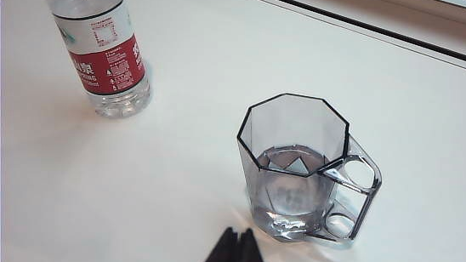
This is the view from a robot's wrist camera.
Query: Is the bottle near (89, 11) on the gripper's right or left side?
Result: left
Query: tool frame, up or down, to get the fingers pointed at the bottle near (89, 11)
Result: down
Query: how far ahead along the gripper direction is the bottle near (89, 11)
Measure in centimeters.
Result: 25.8
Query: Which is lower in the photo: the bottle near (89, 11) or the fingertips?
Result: the fingertips
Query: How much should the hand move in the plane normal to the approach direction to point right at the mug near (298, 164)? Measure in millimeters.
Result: right 23, down 137
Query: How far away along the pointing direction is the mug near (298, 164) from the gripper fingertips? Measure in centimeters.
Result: 18.4
